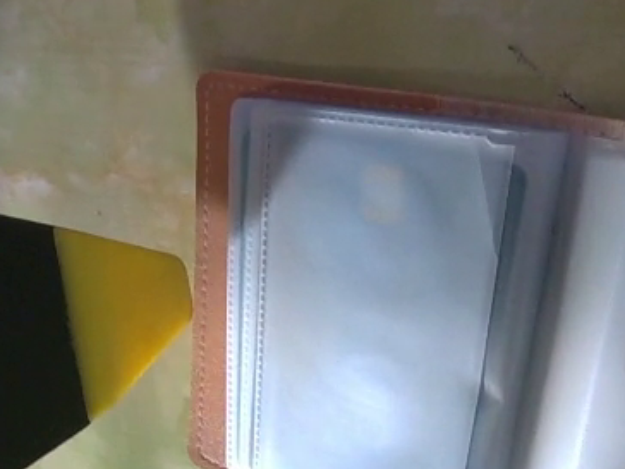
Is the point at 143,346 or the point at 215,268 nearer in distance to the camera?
the point at 143,346

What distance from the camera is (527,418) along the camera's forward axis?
0.404 ft

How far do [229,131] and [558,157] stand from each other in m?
0.077

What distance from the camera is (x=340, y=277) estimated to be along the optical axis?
135mm

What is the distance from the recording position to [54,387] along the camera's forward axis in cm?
11.7

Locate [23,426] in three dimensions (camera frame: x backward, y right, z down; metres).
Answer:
(-0.115, -0.049, 0.033)

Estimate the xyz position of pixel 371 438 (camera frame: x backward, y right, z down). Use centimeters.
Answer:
(-13.8, 1.2, 4.3)

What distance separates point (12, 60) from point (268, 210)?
106 millimetres

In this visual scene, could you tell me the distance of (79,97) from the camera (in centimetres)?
18.6

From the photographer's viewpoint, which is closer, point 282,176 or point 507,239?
point 507,239

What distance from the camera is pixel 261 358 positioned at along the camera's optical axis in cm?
15.2

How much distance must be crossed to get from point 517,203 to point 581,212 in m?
0.011

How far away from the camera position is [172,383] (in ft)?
0.627

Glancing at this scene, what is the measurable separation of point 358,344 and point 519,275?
36 mm

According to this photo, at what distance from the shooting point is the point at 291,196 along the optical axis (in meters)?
0.138

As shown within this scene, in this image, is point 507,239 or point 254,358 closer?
point 507,239

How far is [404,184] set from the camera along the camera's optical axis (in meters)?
0.123

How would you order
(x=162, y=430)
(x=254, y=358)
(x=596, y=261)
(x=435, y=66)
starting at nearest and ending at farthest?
(x=596, y=261) → (x=435, y=66) → (x=254, y=358) → (x=162, y=430)

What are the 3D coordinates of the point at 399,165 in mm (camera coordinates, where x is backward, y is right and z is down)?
(-123, 16, -13)

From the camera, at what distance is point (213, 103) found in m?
0.160

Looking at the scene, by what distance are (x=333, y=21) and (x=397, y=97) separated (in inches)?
0.86

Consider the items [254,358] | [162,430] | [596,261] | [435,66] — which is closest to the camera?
[596,261]

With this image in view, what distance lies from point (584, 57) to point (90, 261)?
95mm
